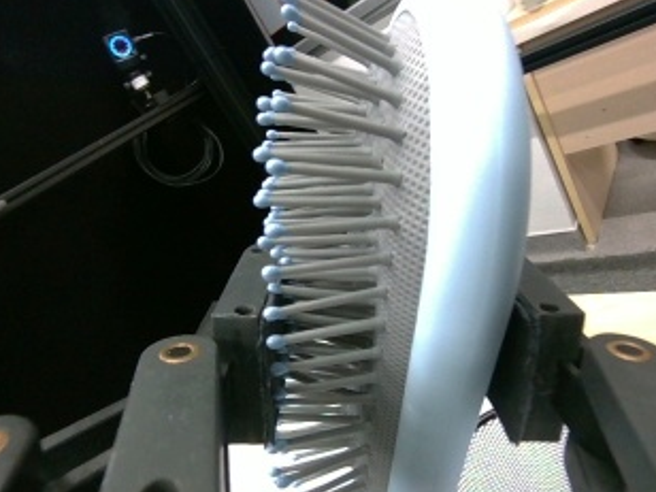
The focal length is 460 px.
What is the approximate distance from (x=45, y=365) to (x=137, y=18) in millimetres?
972

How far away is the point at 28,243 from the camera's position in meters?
1.156

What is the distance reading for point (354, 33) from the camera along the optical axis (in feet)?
0.279

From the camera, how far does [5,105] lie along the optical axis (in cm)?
113.2

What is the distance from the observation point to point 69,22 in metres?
1.213

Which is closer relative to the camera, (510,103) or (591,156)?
(510,103)

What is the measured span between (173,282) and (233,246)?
228 millimetres

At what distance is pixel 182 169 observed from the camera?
4.777ft

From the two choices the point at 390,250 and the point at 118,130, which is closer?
the point at 390,250

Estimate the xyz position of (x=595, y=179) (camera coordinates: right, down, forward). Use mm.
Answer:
(886, -219, 1506)

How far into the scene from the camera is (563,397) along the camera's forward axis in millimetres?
78

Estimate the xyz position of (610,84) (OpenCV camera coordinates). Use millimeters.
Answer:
(727, -417, 1167)

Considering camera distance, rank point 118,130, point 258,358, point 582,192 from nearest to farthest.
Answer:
point 258,358 < point 118,130 < point 582,192

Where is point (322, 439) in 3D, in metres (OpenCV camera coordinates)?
(-0.001, 0.037, 0.088)

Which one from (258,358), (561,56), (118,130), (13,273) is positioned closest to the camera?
(258,358)

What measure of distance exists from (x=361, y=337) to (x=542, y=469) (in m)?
0.308

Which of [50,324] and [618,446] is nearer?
[618,446]

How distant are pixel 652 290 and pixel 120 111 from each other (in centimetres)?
153.8

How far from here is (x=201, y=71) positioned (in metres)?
1.398

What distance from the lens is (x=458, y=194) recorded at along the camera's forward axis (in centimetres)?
6.6

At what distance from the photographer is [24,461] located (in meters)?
0.057

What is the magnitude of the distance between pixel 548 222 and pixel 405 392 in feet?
5.127

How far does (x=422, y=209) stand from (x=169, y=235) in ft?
4.692
